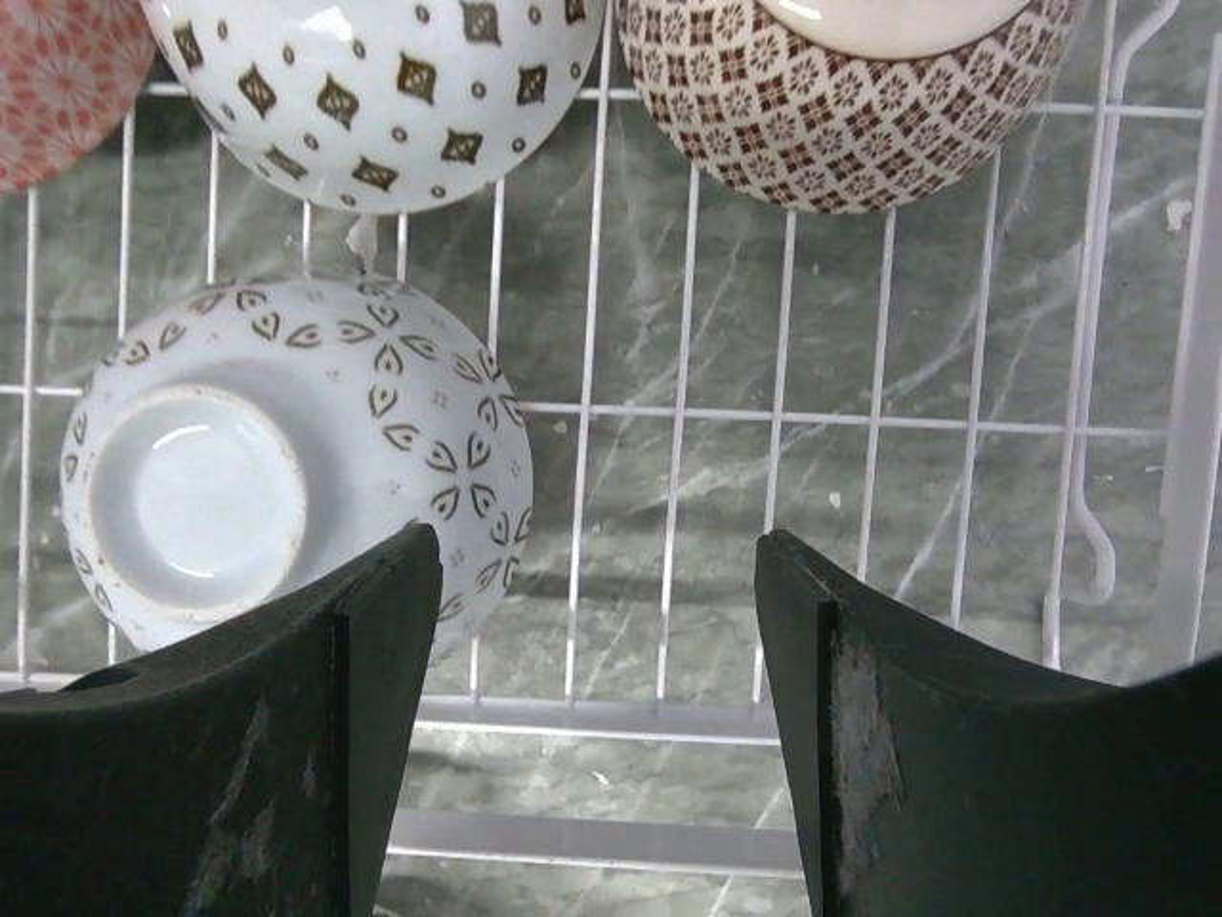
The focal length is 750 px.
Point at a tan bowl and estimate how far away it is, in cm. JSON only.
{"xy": [841, 96], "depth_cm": 15.7}
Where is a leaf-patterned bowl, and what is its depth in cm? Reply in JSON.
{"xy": [249, 469], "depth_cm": 15.0}
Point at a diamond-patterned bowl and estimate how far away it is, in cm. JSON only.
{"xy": [382, 86], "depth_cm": 16.3}
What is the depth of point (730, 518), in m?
0.25
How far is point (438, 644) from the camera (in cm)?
17.9
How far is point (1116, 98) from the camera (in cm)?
23.5
